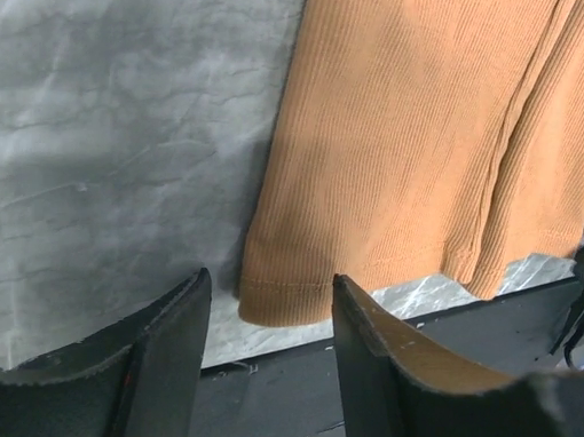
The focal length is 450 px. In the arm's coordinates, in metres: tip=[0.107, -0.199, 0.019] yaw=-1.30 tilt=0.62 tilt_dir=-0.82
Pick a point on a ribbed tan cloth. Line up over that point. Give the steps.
Ribbed tan cloth: pixel (465, 87)
Going straight down, the gripper lands at: (262, 274)
Offset right in the picture ≈ 0.086 m
Offset up in the picture ≈ 0.050 m
Picture right, in the arm's axes = (cos(yaw), sin(yaw)) = (cos(-1.30), sin(-1.30)) = (0.267, -0.964)
Picture up, in the arm's axes = (-sin(yaw), cos(yaw)) = (0.964, 0.267)
Move = offset right × picture right + offset up × picture up = 0.086 × (0.267, -0.964) + 0.050 × (0.964, 0.267) = (0.071, -0.070) m
Goal = tip + move = (0.107, -0.199) + (0.071, -0.070) = (0.178, -0.269) m
Distance to move = √(0.071² + (-0.070)²) = 0.100 m
Already lined up (within 0.02 m)? 0.100 ≥ 0.02, so no
